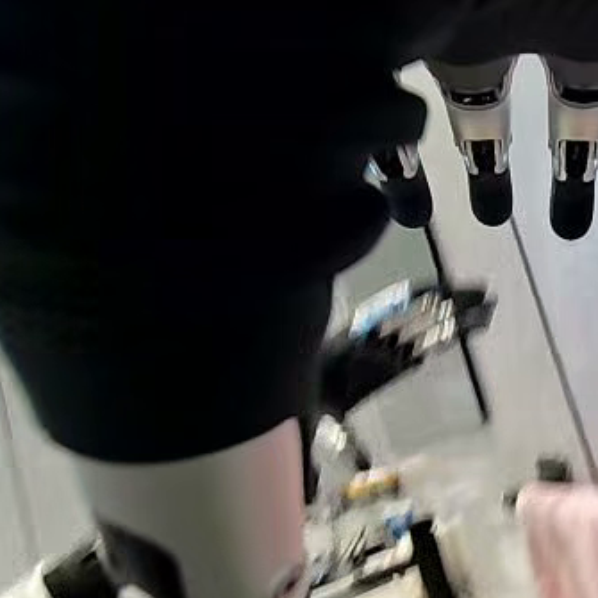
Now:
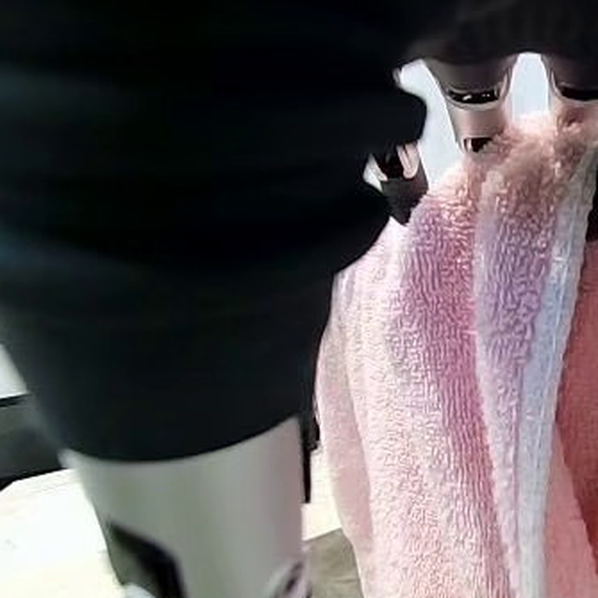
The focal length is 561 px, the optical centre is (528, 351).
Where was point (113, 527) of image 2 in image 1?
on the gripper
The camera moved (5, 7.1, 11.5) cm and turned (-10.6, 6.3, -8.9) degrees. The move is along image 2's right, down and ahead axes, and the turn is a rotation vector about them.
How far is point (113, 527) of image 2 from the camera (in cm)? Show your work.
In image 1: it moves with the camera, so can't triangulate
Depth by eye ≈ 5.8 cm
